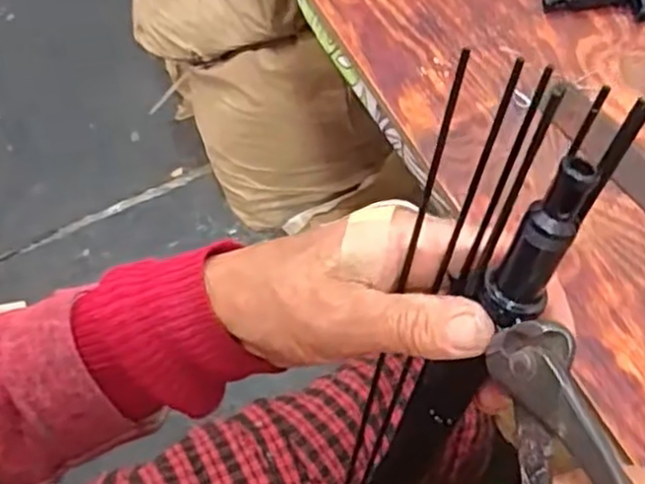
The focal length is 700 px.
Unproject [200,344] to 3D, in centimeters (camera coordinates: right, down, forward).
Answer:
(-4.9, 4.2, 30.2)

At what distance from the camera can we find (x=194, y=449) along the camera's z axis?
1.933 ft

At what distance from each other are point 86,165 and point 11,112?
0.247 meters

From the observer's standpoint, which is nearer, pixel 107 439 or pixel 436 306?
pixel 436 306

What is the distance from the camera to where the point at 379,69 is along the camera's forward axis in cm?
52.3

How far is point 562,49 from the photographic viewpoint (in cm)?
51.1

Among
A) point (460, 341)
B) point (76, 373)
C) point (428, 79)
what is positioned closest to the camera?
point (460, 341)

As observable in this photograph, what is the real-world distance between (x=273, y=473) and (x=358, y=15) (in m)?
0.362

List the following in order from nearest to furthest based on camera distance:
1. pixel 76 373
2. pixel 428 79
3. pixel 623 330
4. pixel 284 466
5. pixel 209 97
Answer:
pixel 76 373 < pixel 623 330 < pixel 428 79 < pixel 284 466 < pixel 209 97

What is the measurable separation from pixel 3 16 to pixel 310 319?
1.800 meters

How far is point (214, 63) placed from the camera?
115.9cm

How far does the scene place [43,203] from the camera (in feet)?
4.984

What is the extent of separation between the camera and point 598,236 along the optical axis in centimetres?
44.6

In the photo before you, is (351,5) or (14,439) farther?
(351,5)

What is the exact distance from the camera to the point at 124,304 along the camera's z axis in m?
0.309

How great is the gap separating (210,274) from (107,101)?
4.566 feet

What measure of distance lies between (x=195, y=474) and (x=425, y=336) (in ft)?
1.178

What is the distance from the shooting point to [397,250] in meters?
0.272

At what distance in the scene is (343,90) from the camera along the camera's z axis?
40.91 inches

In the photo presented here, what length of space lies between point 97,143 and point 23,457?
4.235 ft

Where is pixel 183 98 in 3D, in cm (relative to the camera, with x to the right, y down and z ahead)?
(-29.2, -30.9, 151.6)

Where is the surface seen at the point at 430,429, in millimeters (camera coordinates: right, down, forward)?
(94, 160, 614)

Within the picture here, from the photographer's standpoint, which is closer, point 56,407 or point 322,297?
point 322,297
